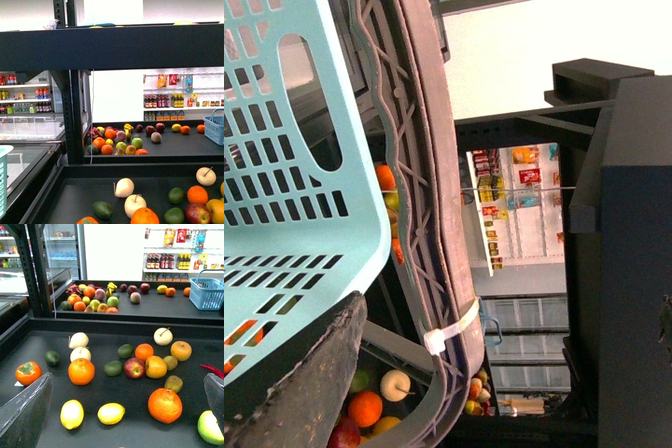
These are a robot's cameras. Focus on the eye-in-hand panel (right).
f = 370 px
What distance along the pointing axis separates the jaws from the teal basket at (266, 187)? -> 22.3 cm.
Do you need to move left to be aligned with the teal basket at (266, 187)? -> Yes.
